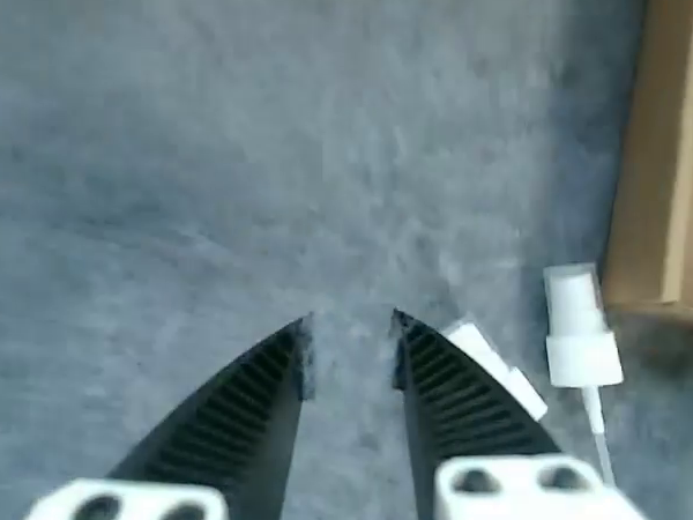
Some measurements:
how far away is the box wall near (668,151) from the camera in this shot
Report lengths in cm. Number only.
16.2
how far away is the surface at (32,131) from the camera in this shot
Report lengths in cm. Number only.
20.2
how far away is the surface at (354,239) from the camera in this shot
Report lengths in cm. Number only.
19.4
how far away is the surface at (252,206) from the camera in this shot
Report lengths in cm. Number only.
19.7
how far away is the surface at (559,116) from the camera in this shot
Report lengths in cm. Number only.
19.7
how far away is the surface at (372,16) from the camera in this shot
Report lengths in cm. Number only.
20.3
